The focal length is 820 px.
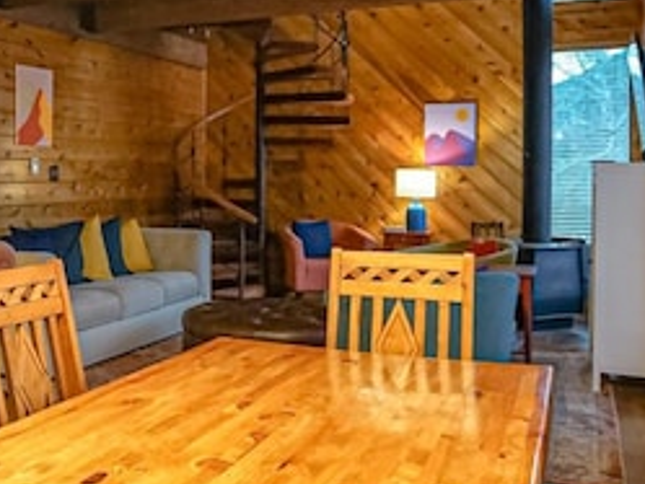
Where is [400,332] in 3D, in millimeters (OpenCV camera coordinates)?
(210, 266, 2576)

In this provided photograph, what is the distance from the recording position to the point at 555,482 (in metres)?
3.75

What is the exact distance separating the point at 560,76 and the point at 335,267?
691cm

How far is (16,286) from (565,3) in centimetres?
793

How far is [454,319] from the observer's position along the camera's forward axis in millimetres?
3382

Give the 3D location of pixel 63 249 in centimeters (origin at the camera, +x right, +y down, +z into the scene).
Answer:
(-179, 6, 546)

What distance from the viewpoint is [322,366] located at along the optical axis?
7.16 ft

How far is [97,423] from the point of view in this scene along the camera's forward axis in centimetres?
160

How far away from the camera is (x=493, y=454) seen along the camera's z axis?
161cm

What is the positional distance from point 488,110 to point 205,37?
9.86 ft

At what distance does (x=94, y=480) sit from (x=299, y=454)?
15.1 inches

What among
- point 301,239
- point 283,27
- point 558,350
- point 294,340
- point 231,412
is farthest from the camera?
point 283,27

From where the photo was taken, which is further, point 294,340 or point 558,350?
point 558,350

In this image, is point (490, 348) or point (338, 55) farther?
point (338, 55)

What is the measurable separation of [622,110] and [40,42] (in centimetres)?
570

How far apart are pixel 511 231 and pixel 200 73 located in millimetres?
3565

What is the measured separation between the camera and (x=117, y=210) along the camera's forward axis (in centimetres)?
736

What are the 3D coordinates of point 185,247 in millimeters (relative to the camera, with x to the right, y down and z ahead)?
(-1110, 43, 6499)

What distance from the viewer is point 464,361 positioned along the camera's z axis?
7.79 feet

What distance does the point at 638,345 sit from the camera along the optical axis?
530 centimetres

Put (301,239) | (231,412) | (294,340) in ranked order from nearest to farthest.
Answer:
1. (231,412)
2. (294,340)
3. (301,239)

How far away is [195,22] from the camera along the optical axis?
20.7ft
